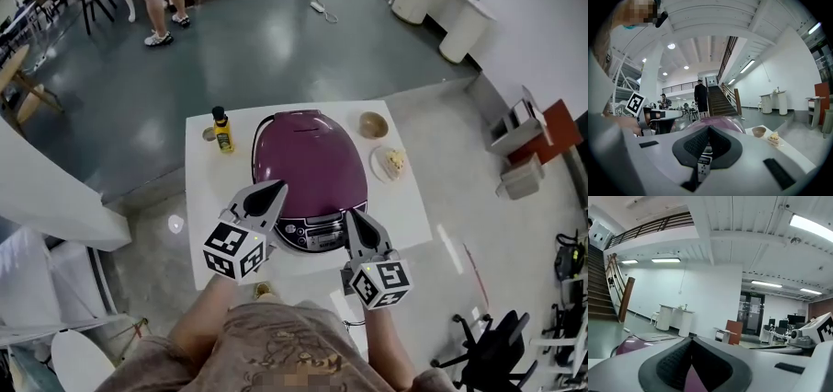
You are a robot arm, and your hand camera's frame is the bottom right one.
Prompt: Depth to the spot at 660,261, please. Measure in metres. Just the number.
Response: 2.790

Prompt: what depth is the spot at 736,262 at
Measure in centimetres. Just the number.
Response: 308.1

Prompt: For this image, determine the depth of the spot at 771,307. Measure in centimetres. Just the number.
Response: 504.3

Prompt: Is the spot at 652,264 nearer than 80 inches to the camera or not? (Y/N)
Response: N.

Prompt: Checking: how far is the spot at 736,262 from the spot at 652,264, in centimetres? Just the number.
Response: 347.8

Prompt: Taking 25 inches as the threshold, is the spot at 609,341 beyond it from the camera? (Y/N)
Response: Y.

